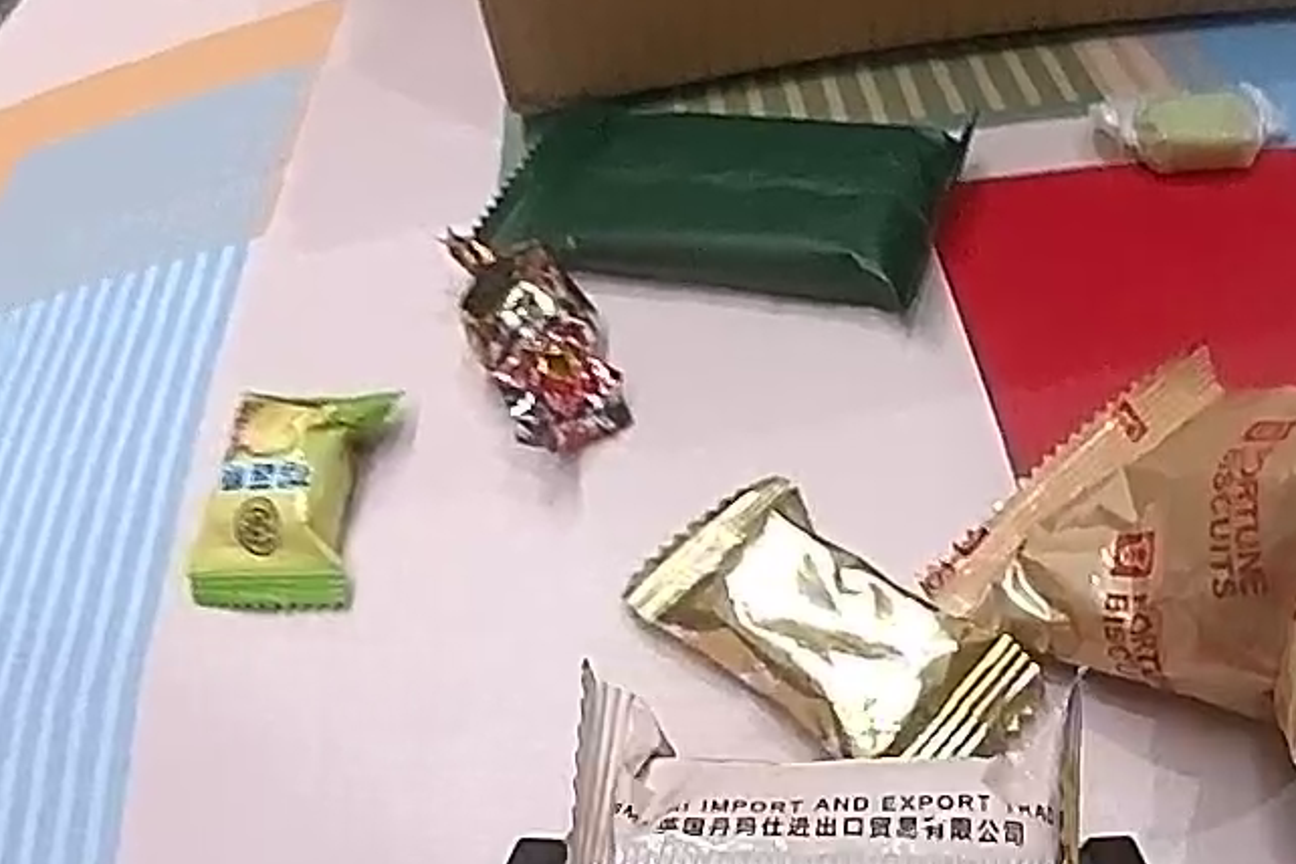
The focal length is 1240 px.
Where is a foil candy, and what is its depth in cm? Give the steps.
Location: (546, 344)
Endpoints: (477, 360), (592, 306)
Apparent size = sqrt((592 - 477)^2 + (360 - 306)^2) = 127 px
Actual size: about 2.2 cm
Distance from the camera = focal length * actual size / apparent size = 1240 * 2.2 / 127 = 21.5 cm
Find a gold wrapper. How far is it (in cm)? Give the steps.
Location: (818, 626)
Endpoints: (784, 713), (881, 572)
Apparent size = sqrt((881 - 784)^2 + (713 - 572)^2) = 171 px
Actual size: about 2.3 cm
Distance from the camera = focal length * actual size / apparent size = 1240 * 2.3 / 171 = 16.7 cm
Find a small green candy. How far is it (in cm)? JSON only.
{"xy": [273, 505], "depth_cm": 18.8}
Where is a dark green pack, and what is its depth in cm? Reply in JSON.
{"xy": [737, 202], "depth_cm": 22.6}
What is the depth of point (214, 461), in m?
0.213
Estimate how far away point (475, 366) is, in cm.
22.1
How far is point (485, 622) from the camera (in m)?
0.185
